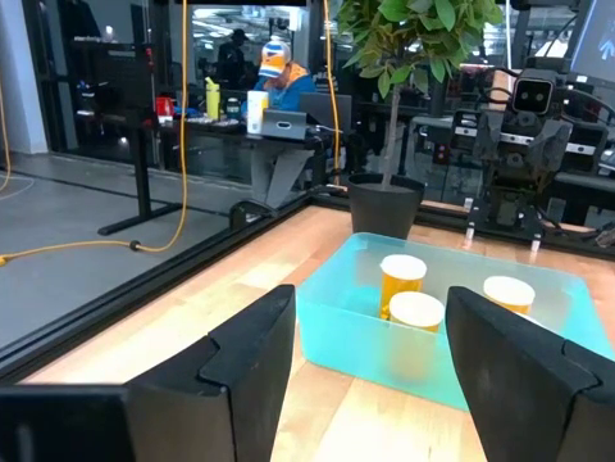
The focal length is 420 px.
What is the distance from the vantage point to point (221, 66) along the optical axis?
12.723 ft

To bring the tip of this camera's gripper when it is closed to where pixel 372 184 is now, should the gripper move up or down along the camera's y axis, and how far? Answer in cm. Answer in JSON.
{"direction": "up", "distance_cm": 9.6}

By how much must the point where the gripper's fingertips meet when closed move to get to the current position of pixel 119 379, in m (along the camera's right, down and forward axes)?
(-0.170, 0.101, 0.238)

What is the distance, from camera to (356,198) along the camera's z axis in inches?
23.68

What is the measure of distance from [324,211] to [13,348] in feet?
1.721

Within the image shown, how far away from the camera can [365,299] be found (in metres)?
0.474

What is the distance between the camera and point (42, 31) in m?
4.515

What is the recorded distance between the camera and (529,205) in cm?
71.3

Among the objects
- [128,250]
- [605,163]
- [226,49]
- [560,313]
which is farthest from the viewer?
[226,49]

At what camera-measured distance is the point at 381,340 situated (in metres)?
0.326

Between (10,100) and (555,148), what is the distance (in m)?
5.494

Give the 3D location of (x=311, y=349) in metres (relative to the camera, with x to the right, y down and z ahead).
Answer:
(0.005, 0.105, 0.365)

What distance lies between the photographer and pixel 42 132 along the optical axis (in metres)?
4.865

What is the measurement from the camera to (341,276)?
1.445 ft

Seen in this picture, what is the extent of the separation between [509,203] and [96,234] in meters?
2.856

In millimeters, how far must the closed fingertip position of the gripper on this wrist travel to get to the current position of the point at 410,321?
235

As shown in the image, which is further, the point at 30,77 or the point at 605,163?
the point at 30,77

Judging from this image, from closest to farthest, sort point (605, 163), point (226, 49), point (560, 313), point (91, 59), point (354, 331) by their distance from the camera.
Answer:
point (354, 331) < point (560, 313) < point (605, 163) < point (91, 59) < point (226, 49)

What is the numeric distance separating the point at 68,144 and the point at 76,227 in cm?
256.0

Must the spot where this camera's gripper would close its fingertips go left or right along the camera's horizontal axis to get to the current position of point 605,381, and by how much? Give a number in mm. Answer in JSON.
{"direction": "right", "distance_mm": 25}

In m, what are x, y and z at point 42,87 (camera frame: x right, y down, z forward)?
(-2.914, -1.578, 4.758)

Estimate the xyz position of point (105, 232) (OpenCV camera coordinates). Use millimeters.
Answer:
(-1382, 14, 2936)

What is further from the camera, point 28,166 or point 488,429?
point 28,166

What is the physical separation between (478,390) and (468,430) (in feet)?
0.868

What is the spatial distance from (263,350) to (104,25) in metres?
5.041

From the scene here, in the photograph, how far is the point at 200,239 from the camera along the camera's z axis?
2921mm

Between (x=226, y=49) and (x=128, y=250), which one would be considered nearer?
(x=128, y=250)
